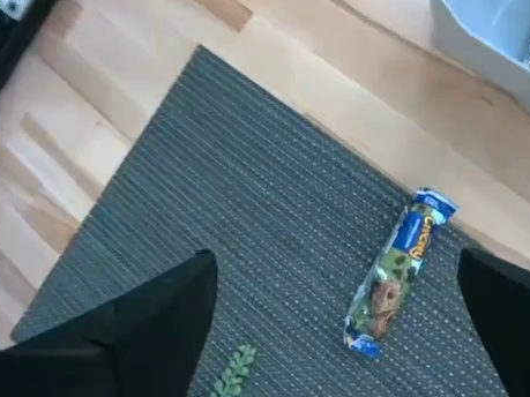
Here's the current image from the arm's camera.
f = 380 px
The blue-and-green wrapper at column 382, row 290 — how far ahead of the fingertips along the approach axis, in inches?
5.5
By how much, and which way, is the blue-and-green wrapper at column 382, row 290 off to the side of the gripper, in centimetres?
4.1 to the right
